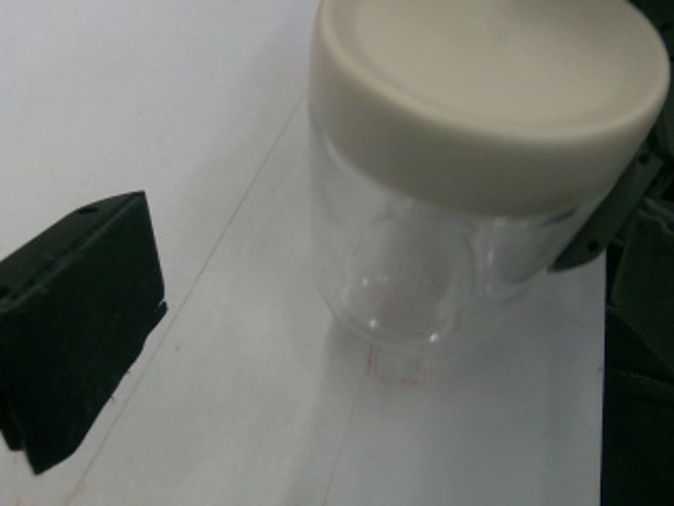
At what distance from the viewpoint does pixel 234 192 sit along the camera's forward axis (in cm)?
25.5

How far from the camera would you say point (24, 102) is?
28.6cm

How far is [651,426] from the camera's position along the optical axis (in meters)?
0.204

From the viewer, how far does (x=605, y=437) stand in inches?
7.85

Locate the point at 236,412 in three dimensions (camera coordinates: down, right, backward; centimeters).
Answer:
(6.7, -4.2, -19.5)

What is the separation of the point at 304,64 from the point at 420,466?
0.260 metres

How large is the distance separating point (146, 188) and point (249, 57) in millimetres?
126

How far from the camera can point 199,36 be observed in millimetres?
327

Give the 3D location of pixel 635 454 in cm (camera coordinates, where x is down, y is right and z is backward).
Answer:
(9.0, 13.3, -19.6)

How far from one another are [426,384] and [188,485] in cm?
10.6

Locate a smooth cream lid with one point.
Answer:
(491, 95)

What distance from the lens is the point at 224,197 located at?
254mm

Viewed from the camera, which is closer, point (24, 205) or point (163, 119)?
point (24, 205)

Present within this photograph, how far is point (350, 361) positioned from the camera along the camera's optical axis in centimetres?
20.9

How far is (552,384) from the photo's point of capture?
0.207 metres

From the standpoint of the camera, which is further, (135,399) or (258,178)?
(258,178)

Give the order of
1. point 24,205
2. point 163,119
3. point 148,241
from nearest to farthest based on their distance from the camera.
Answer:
point 148,241 → point 24,205 → point 163,119

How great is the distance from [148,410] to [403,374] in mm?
111
